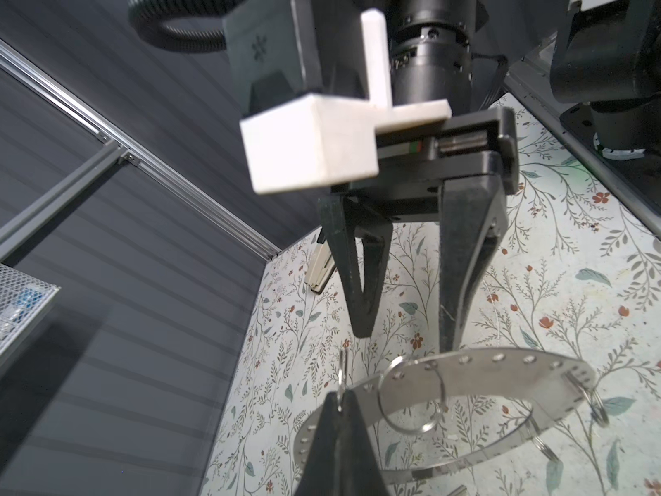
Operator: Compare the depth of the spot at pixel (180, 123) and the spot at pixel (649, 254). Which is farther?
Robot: Farther: the spot at pixel (180, 123)
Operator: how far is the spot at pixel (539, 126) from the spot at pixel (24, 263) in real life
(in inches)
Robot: Just about 33.6in.
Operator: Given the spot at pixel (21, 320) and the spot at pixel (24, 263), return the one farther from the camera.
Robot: The spot at pixel (24, 263), it's more distant.
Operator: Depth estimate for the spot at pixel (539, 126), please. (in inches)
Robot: Depth: 15.8in.
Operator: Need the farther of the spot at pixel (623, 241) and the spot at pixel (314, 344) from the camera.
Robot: I think the spot at pixel (314, 344).
